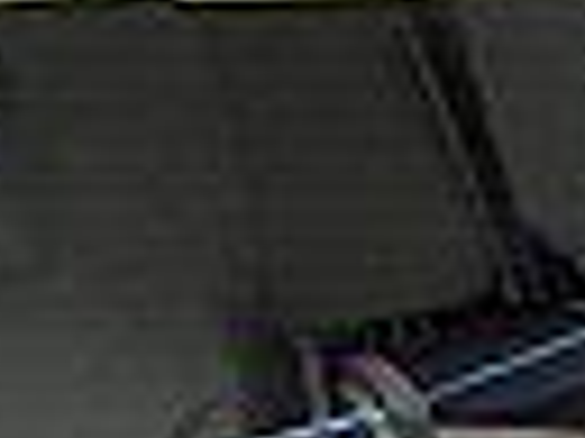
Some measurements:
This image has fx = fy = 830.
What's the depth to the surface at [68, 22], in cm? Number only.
46.9

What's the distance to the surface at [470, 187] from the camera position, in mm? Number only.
582

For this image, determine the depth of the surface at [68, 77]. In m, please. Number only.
0.462

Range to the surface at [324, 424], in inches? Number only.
15.8

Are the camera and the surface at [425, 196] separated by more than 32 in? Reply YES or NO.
NO

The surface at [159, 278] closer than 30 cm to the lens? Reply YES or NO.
NO

